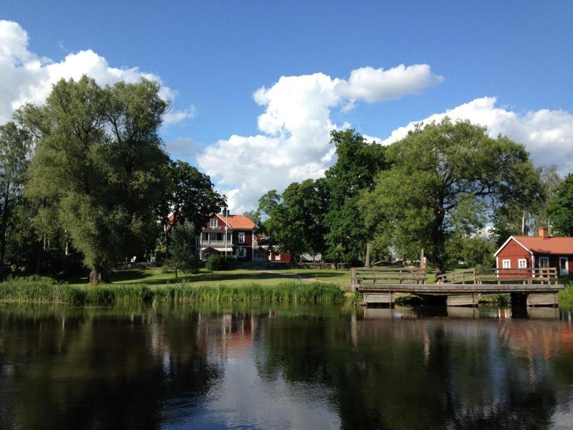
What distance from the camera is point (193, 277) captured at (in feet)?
156

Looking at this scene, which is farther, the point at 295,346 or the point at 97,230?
the point at 97,230

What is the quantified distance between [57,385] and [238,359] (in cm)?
531

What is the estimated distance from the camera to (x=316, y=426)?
9203mm

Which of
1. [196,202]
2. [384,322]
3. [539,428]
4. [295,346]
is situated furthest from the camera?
[196,202]

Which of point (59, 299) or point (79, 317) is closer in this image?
point (79, 317)

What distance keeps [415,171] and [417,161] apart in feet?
3.28

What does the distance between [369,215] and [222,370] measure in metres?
28.0

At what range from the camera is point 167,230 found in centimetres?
6931

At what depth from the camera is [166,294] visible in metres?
31.1

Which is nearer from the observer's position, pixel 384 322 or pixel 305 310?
pixel 384 322

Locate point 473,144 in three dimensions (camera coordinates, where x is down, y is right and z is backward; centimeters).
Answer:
(-540, 1428, -3591)

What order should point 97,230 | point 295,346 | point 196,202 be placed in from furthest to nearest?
point 196,202
point 97,230
point 295,346

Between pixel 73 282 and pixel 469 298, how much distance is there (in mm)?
35063

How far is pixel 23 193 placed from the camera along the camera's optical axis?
40375mm

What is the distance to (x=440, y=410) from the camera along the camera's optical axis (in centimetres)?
1008

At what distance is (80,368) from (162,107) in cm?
3143

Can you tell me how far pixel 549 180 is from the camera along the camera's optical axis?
60125mm

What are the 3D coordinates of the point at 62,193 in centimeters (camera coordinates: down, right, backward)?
(-177, -1819, -3819)

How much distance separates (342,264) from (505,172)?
33416mm

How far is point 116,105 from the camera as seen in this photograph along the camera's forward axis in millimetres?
39156

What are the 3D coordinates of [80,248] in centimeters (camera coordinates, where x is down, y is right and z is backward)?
(263, -1640, -3741)

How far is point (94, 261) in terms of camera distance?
38531 mm
